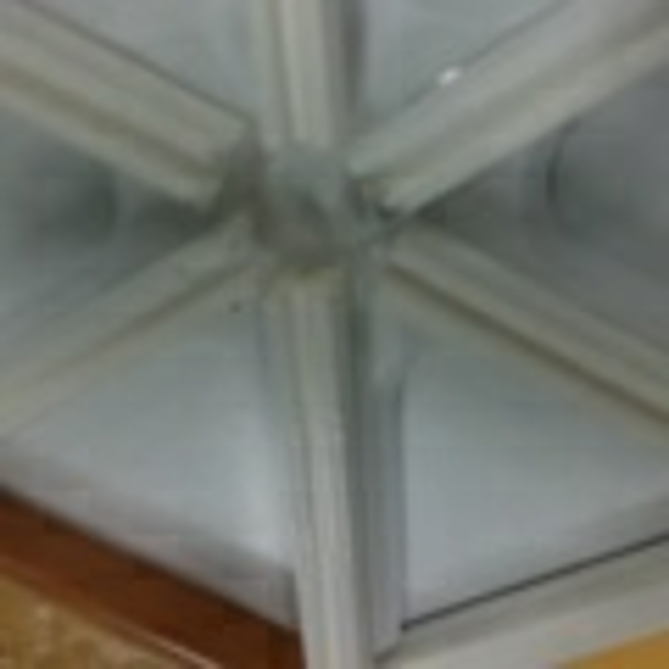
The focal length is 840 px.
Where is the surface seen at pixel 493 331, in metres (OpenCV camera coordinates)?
(0.015, -0.003, 0.094)

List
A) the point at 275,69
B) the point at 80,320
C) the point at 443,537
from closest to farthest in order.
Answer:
the point at 275,69 < the point at 80,320 < the point at 443,537

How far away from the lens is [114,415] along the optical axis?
13.4cm

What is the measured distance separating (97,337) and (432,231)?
43 millimetres

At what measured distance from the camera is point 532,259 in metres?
0.101

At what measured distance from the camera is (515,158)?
3.85 inches

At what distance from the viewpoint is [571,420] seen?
4.84 inches

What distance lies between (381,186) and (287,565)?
7.6 cm

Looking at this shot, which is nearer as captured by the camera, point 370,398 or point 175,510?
point 370,398

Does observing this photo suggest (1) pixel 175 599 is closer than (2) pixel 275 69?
No

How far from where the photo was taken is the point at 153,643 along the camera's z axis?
0.141 m

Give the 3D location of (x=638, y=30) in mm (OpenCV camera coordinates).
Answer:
(25, -31, 79)

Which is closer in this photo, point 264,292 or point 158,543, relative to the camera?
point 264,292

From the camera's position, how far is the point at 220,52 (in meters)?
0.095

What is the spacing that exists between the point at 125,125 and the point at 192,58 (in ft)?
0.042

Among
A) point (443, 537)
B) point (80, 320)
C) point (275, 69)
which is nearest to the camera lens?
point (275, 69)

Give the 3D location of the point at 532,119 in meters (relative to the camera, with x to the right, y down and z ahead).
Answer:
(0.017, -0.024, 0.083)

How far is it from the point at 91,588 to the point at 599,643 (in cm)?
8.2

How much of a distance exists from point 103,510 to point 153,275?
58mm

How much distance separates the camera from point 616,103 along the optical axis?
99 millimetres

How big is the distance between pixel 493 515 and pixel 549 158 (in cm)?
5.8

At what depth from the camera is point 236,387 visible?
0.413ft

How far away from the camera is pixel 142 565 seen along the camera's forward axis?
0.147 m
